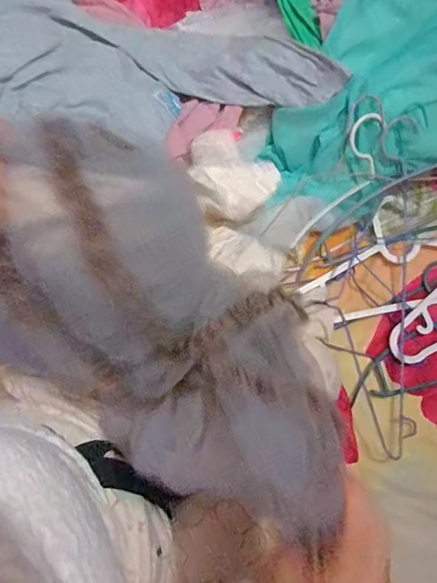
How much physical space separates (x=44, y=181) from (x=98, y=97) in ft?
0.908

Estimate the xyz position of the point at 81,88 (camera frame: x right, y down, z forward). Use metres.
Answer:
(-0.162, -0.239, 0.536)

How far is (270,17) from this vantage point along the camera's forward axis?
0.673m

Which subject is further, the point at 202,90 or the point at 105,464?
the point at 202,90

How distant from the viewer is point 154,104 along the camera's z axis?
58.0 cm

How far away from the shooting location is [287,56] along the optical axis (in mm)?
622

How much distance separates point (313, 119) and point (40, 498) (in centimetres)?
56.0

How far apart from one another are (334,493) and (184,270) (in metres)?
0.205

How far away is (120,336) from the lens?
1.214 ft

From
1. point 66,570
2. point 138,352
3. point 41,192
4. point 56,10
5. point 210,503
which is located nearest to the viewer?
point 66,570

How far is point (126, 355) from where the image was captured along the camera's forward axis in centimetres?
38.5

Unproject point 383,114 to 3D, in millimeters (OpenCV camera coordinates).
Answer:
(217, -232, 591)

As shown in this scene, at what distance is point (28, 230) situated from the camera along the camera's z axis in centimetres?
32.1

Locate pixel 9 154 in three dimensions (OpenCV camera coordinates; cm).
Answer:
(-14.0, -9.1, 30.3)

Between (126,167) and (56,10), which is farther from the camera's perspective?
(56,10)

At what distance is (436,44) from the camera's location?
607 millimetres

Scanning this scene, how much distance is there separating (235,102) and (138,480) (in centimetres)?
51.1

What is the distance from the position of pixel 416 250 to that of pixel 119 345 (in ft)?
1.604

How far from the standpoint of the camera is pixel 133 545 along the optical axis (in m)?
0.434

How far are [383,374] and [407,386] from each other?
0.038m

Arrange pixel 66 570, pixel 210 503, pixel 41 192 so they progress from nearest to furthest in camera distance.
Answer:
1. pixel 66 570
2. pixel 41 192
3. pixel 210 503

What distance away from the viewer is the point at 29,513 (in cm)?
27.9
